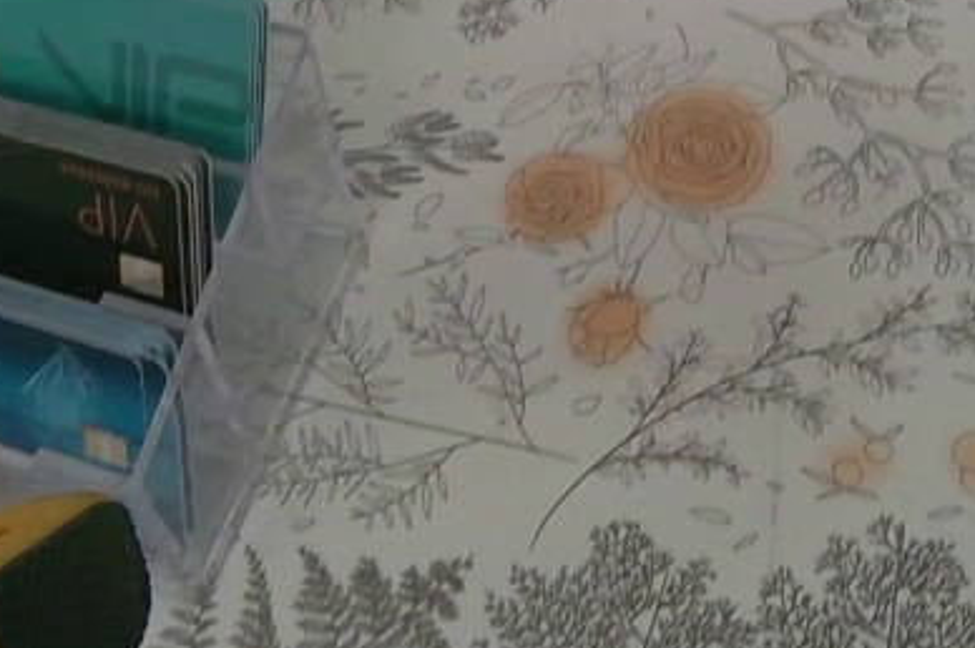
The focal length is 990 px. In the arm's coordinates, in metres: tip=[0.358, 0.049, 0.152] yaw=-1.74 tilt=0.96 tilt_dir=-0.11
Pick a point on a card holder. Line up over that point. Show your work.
Card holder: pixel (300, 227)
Going straight down, the gripper lands at: (692, 642)
Error right in the picture: about -0.088 m
Error up in the picture: about 0.089 m
Picture right, in the arm's axes = (cos(yaw), sin(yaw)) = (cos(-1.74), sin(-1.74)) = (-0.168, -0.986)
Picture up, in the arm's axes = (-sin(yaw), cos(yaw)) = (0.986, -0.168)
Move = error right * picture right + error up * picture up = -0.088 * (-0.168, -0.986) + 0.089 * (0.986, -0.168) = (0.103, 0.072) m
New position = tip + move = (0.358, 0.049) + (0.103, 0.072) = (0.461, 0.121) m
Distance to move = sqrt(0.103^2 + 0.072^2) = 0.126 m
Lined up before moving (within 0.02 m)? 0.126 >= 0.02, so no
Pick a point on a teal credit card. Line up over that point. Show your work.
Teal credit card: pixel (109, 43)
Going straight down, the gripper lands at: (692, 642)
Error right in the picture: about -0.125 m
Error up in the picture: about 0.122 m
Picture right, in the arm's axes = (cos(yaw), sin(yaw)) = (cos(-1.74), sin(-1.74)) = (-0.168, -0.986)
Picture up, in the arm's axes = (-sin(yaw), cos(yaw)) = (0.986, -0.168)
Move = error right * picture right + error up * picture up = -0.125 * (-0.168, -0.986) + 0.122 * (0.986, -0.168) = (0.141, 0.103) m
New position = tip + move = (0.358, 0.049) + (0.141, 0.103) = (0.499, 0.152) m
Distance to move = sqrt(0.141^2 + 0.103^2) = 0.175 m
Lined up before moving (within 0.02 m)? 0.175 >= 0.02, so no
